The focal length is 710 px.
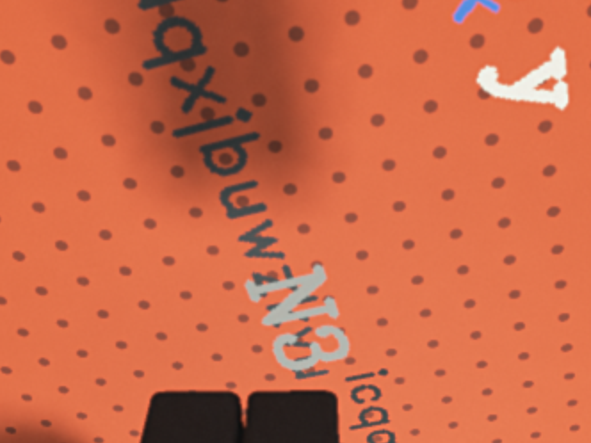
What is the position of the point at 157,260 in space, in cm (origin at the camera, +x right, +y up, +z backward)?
(-2.4, -0.7, -12.1)

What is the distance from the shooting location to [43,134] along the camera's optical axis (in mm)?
108

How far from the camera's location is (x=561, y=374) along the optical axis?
0.136 m

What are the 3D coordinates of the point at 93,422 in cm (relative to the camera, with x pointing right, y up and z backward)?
(-4.1, -4.1, -14.5)

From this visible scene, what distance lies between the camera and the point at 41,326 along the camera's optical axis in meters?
0.130

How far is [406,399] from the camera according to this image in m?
0.141

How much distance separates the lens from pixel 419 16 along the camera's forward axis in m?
0.097

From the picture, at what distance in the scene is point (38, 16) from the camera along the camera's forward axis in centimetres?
9.8

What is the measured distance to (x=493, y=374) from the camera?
0.448 ft

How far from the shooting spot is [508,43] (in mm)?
99

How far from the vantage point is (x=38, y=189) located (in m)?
0.113
